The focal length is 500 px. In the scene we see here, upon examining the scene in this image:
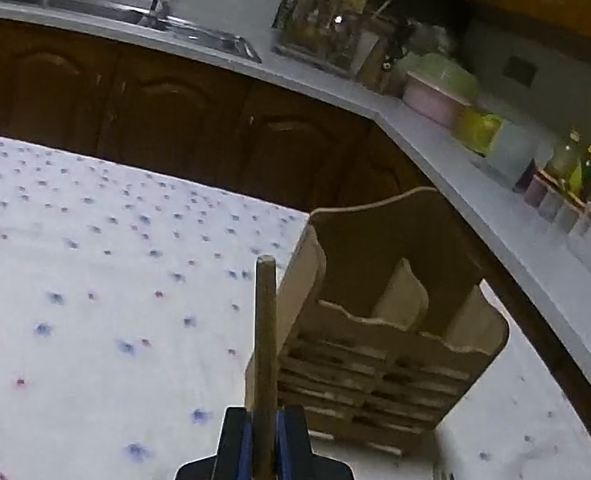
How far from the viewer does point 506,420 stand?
449mm

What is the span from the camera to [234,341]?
15.69 inches

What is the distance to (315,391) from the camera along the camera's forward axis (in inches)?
12.59

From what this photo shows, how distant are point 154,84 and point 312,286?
1094mm

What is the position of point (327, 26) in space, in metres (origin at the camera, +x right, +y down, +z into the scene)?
(0.113, -0.705, 1.538)

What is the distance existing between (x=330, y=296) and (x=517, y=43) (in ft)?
5.680

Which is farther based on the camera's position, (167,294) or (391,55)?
(391,55)

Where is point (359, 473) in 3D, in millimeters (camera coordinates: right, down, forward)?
(49, 167, 329)

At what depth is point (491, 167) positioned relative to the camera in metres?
1.221

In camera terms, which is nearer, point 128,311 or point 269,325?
point 269,325

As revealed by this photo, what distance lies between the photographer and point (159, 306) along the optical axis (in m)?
0.398

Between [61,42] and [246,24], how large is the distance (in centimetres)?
74.2

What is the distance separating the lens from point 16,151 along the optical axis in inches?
20.42

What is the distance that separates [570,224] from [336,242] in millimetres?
962

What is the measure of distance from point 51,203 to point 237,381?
0.880 feet

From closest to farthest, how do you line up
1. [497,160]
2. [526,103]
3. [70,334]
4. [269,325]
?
[269,325], [70,334], [497,160], [526,103]

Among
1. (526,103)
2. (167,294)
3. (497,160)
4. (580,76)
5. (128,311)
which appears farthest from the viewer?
(526,103)

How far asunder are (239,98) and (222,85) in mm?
58

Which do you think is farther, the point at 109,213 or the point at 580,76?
the point at 580,76

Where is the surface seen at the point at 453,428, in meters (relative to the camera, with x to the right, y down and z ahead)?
(0.146, 0.167, 0.411)

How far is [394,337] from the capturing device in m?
0.297

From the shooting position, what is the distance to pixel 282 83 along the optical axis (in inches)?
50.30

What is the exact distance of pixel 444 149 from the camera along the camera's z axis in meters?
1.291
